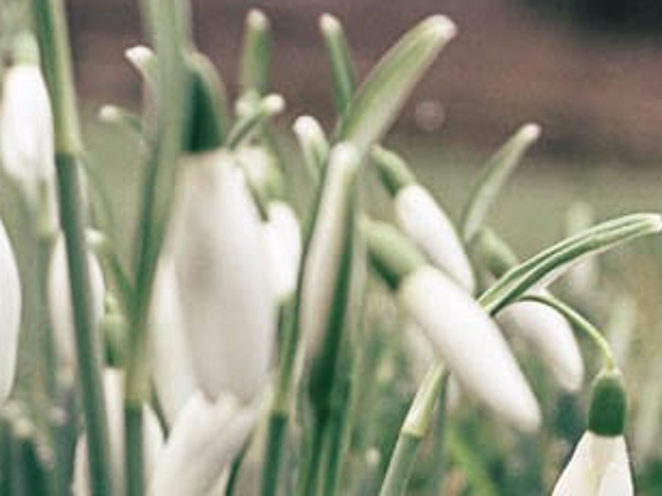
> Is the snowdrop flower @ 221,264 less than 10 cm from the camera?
No
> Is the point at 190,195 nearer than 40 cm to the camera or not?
Yes
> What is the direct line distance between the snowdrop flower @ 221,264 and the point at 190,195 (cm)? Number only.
0.6
